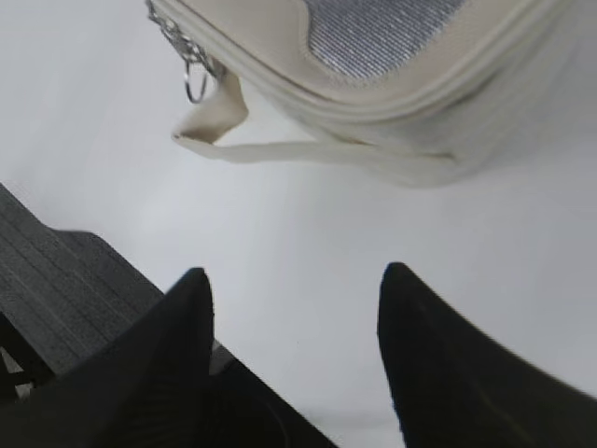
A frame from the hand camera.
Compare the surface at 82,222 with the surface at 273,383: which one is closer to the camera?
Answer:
the surface at 273,383
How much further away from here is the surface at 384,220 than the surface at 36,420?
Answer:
19.2 centimeters
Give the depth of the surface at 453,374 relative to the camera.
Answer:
7.2 centimeters
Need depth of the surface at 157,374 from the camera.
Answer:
7.8 centimeters
